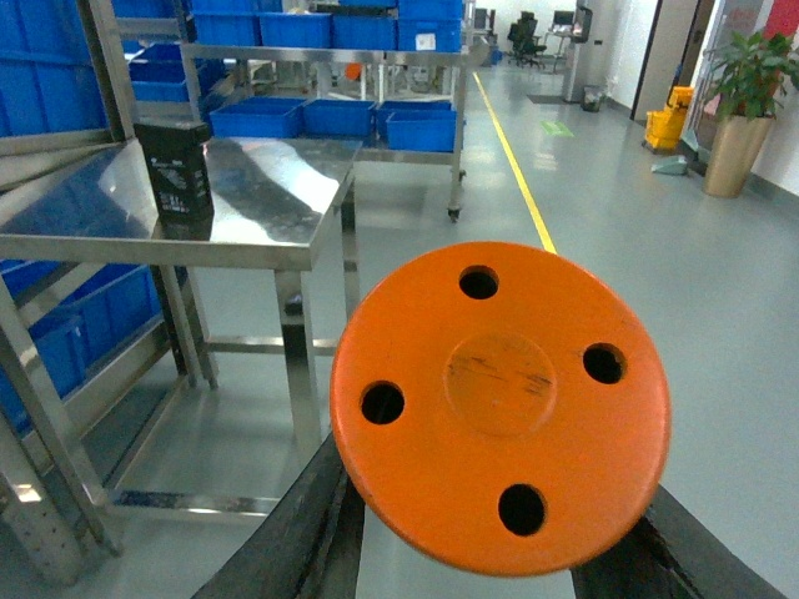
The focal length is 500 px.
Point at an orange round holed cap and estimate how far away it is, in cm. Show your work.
Pixel: (501, 412)
Edges: (330, 389), (669, 429)
Apparent size = sqrt((669 - 330)^2 + (429 - 389)^2) = 341 px
Real size ≈ 4.4 cm
Depth = focal length * real size / apparent size = 500 * 4.4 / 341 = 6.5 cm
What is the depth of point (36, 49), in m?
0.97
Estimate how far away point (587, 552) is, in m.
0.06
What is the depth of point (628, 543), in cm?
6.8
